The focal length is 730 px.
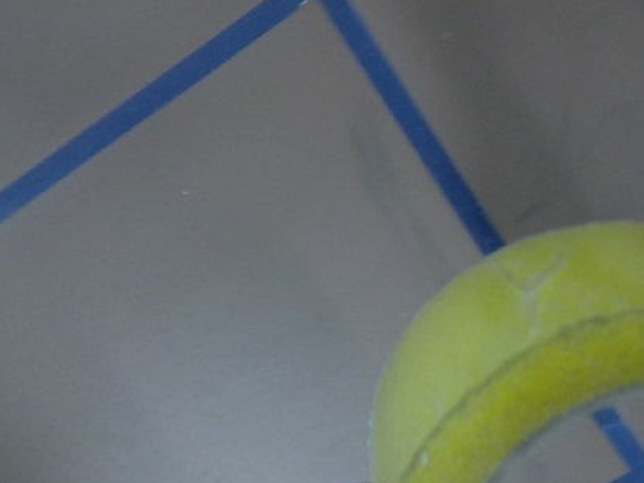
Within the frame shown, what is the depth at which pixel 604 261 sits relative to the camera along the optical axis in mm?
137

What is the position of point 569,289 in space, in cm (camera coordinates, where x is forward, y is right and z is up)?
(13.1, 4.5, -0.9)

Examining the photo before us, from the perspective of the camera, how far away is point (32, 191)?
0.973ft

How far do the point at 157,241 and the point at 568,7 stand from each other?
0.182 meters

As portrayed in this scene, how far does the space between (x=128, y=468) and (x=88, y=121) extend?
145 mm

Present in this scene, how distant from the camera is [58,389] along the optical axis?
1.011 feet

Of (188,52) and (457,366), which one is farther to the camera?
(188,52)

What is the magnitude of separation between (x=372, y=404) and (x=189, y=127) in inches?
5.24

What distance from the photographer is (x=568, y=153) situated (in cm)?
27.7

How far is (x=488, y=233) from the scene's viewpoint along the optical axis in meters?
0.284

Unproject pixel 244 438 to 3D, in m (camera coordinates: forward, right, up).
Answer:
(0.305, -0.032, -0.083)

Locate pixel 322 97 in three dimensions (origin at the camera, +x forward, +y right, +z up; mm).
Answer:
(282, 0, 55)

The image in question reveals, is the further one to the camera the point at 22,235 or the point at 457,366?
the point at 22,235

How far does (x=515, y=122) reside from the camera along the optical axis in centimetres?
27.7

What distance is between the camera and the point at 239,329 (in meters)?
0.298

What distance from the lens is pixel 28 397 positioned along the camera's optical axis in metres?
0.310

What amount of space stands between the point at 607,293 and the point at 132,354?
22.3cm

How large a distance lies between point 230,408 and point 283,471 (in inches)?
1.38

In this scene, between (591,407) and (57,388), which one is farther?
(57,388)

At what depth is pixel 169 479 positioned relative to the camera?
31.0 cm

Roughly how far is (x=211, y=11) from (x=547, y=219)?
15.2 centimetres

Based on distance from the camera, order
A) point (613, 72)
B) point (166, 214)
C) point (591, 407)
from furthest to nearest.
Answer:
point (166, 214)
point (613, 72)
point (591, 407)

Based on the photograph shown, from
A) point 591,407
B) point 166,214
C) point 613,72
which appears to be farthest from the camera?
point 166,214
